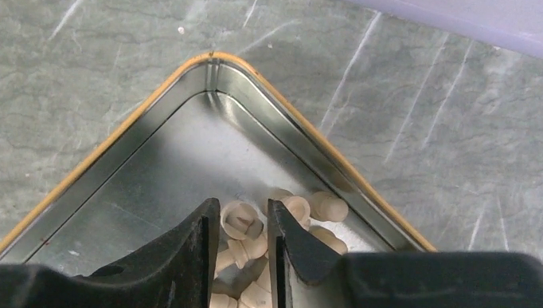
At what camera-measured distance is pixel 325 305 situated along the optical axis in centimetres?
4.7

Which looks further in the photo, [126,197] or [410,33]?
[410,33]

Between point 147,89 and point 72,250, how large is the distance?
3.47 inches

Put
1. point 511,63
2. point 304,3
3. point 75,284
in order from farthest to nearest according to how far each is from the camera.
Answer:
point 511,63 > point 304,3 > point 75,284

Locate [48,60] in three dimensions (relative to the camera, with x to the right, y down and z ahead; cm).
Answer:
(-11.4, -4.7, 17.1)

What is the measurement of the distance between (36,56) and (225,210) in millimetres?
124

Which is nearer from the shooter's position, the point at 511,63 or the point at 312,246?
the point at 312,246

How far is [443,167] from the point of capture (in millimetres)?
210

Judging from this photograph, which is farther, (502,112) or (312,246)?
(502,112)

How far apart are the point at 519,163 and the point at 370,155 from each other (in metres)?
0.099

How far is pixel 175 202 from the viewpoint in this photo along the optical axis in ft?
0.572

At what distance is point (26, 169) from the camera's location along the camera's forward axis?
16.4cm

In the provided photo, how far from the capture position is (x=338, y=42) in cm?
20.4

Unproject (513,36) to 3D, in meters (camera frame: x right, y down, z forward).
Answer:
(0.151, -0.074, 0.224)

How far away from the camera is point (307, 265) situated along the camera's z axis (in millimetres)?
77

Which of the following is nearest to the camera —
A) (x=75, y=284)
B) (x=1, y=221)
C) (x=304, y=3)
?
(x=75, y=284)

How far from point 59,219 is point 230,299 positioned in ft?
0.301

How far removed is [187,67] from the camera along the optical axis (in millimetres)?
131

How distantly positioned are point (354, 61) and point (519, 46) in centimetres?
11.3

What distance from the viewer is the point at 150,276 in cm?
6.8

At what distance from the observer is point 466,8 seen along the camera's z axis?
0.215 m

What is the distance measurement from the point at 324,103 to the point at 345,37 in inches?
1.65

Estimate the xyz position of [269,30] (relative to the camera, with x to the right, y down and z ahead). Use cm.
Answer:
(-0.1, -6.9, 19.6)
